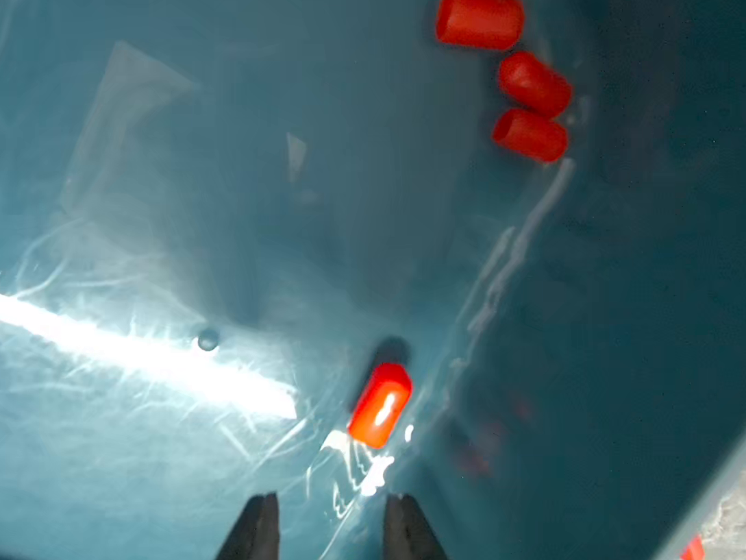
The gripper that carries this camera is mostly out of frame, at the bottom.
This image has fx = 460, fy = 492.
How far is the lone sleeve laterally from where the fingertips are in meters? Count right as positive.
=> +0.014
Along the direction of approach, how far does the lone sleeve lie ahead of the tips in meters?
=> 0.038
